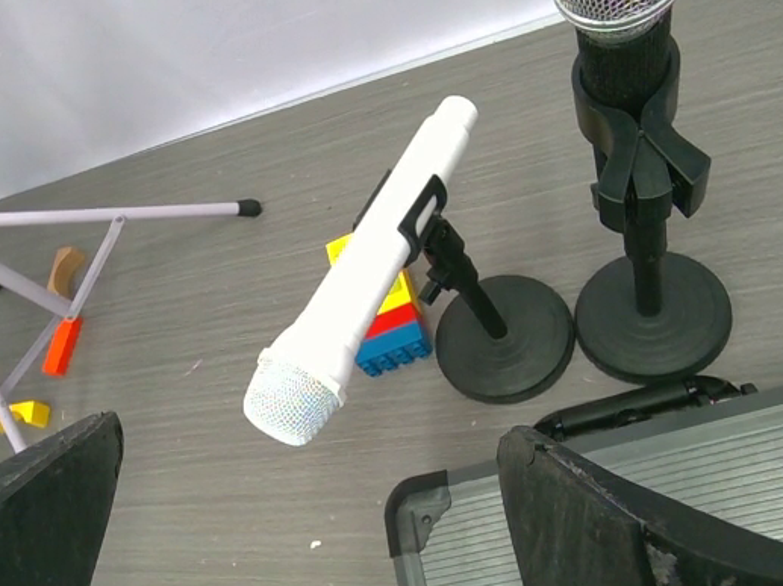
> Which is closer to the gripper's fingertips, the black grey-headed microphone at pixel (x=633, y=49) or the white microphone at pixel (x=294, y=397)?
the white microphone
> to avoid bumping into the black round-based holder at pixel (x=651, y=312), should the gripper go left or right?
left
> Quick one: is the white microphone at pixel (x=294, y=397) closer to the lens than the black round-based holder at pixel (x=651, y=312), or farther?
closer
